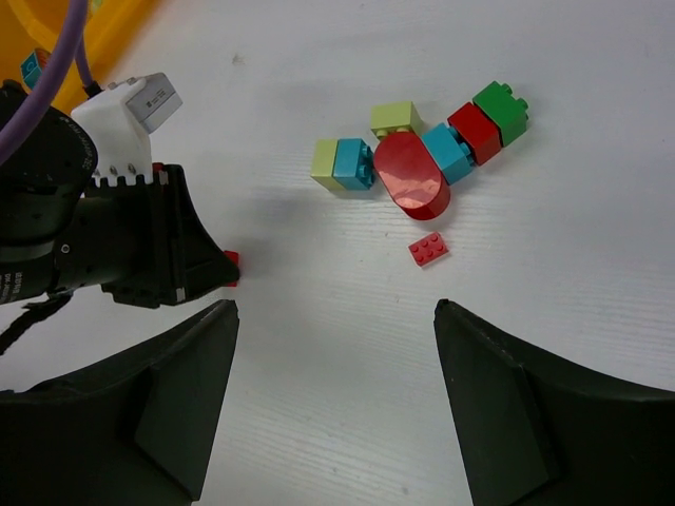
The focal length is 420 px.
Q1. To bring the dark green brick near (507,111) to the yellow-green brick near (327,147), is the motion to the right or to the left in the image? Format: JSON
A1. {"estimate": "left"}

Q2. The gripper stays where it is. In which sideways direction in the picture should the red half-round be moved to line up with it? Format: JSON
A2. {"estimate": "left"}

